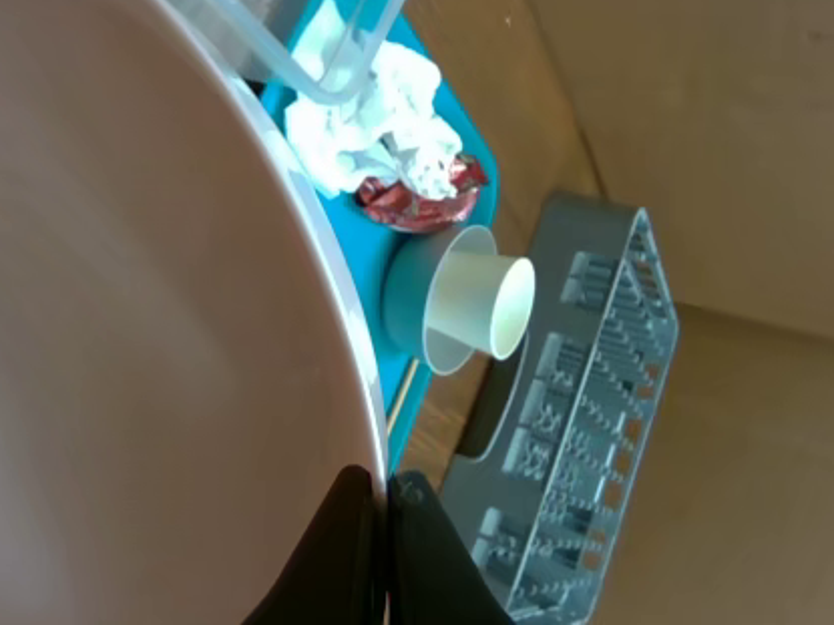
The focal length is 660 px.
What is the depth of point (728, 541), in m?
1.051
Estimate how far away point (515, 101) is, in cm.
62.5
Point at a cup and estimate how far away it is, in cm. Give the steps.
Pixel: (457, 290)
Endpoints: (385, 316), (534, 283)
Span in pixels = sqrt((534 - 385)**2 + (316 - 283)**2) = 153 px
Real span ~ 11.6 cm
Distance = focal length * real span / span in pixels = 660 * 11.6 / 153 = 50.0 cm
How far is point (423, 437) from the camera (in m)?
0.622
